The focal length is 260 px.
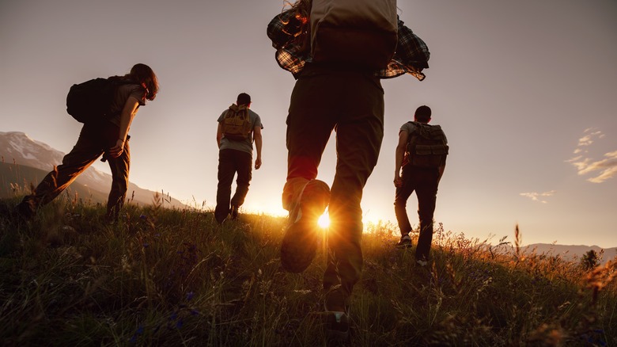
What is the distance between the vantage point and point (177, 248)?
2.17 metres

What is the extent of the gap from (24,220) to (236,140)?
2.89 meters

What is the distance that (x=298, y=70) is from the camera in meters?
2.32

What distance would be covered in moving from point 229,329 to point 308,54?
1.97m

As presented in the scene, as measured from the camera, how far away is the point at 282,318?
5.23ft

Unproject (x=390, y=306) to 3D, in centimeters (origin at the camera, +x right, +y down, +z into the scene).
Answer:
(60, 97, 190)

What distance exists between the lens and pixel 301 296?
6.25 feet

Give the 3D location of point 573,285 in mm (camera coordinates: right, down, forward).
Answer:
(3179, 1341, 3125)

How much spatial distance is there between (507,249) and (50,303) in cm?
423

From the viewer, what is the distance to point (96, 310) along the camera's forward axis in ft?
4.80

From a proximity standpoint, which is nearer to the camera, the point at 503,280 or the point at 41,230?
the point at 41,230

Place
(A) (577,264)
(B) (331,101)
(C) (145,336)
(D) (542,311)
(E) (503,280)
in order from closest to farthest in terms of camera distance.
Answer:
(C) (145,336), (B) (331,101), (D) (542,311), (E) (503,280), (A) (577,264)

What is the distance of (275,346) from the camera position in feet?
4.16

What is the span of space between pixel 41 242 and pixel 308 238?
1.96m

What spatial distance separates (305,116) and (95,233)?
259 cm

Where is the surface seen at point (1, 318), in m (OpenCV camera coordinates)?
(-1.19, 0.56, 1.01)

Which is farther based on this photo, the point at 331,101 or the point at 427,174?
the point at 427,174

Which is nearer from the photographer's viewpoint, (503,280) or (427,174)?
(503,280)

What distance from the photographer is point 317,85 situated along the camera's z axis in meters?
1.84

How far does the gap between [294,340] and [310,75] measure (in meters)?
1.70

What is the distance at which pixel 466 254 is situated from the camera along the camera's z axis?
12.5 ft

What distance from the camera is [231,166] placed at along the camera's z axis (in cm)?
482

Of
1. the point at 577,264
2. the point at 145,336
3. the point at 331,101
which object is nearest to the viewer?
the point at 145,336
